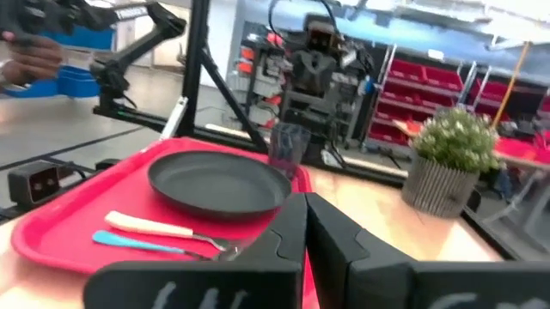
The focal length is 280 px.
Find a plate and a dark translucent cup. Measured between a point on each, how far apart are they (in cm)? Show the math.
Plate: at (219, 182), depth ≈ 52.3 cm
Dark translucent cup: at (288, 148), depth ≈ 58.3 cm
Offset in the image plane ≈ 14.8 cm
Depth offset = 58.3 - 52.3 = 6.0 cm
Distance = √(offset in the image plane² + depth offset²) = √(14.8² + 6.0²) = 16.0 cm
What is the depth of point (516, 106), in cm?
340.7
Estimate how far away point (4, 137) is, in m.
2.387
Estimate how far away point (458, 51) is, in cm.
378.5
